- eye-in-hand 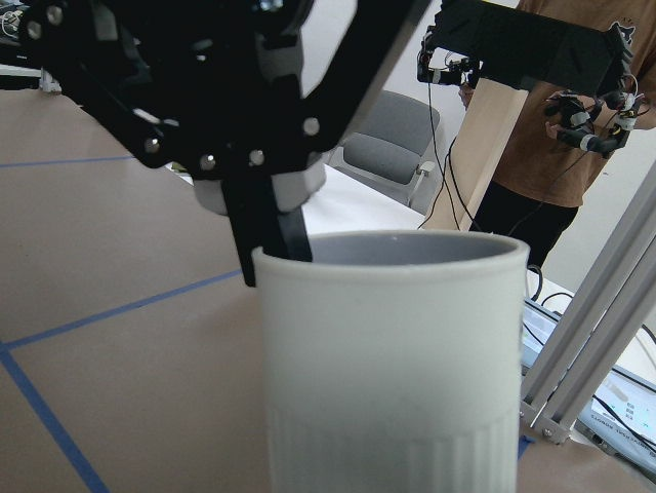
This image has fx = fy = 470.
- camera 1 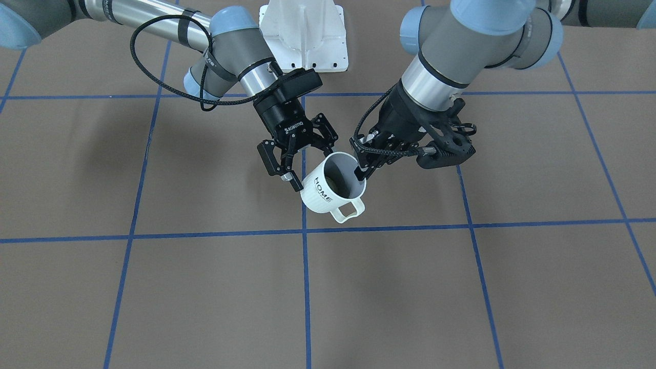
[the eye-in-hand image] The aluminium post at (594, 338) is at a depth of 0.466 metres.
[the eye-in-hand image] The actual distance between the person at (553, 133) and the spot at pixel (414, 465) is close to 1.399 metres.
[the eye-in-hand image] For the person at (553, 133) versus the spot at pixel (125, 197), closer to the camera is the spot at pixel (125, 197).
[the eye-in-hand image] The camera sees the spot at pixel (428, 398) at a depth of 0.144 metres.
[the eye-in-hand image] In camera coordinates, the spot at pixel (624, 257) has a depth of 0.434 metres.
